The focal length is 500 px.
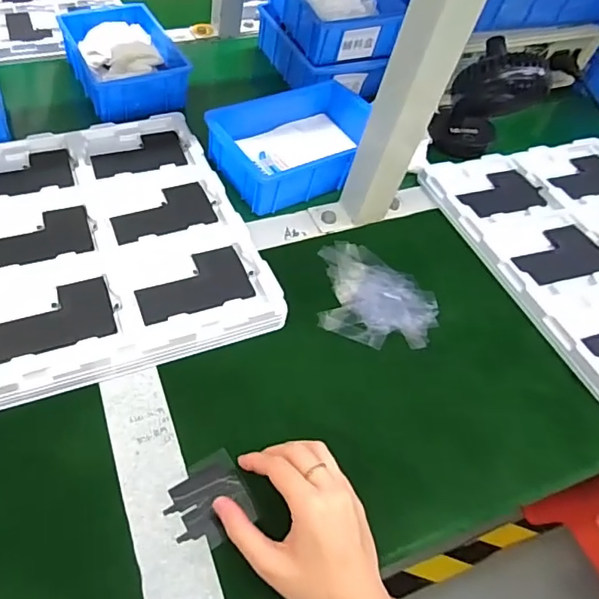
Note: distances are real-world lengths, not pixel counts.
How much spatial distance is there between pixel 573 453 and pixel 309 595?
253 millimetres

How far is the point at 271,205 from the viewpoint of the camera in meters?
0.552

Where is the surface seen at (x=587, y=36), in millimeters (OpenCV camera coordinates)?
(397, -377, 771)

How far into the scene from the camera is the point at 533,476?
445 mm

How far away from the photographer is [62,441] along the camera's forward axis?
0.366 meters

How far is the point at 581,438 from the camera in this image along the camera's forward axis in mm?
466

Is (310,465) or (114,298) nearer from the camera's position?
(310,465)

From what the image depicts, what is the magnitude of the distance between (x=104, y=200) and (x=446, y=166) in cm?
41.6

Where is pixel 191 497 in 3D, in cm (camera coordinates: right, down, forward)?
(-8.4, 14.6, 37.7)

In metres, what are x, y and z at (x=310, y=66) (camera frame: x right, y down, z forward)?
(0.010, -0.315, 0.668)

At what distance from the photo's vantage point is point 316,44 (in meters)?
0.644

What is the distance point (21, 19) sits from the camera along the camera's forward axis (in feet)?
2.306

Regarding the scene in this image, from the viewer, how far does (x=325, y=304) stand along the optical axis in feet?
1.682

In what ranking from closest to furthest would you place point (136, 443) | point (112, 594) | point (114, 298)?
point (112, 594) < point (136, 443) < point (114, 298)

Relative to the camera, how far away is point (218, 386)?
438 millimetres

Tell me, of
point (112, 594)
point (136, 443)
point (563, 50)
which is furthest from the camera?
point (563, 50)

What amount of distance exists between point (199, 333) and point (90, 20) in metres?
0.534

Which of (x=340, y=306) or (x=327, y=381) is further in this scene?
(x=340, y=306)

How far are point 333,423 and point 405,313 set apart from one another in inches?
5.68

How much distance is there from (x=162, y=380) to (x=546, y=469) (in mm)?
315

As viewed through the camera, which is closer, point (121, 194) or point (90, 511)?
point (90, 511)

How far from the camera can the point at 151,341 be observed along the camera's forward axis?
41.2 centimetres

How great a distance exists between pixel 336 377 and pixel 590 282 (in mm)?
305
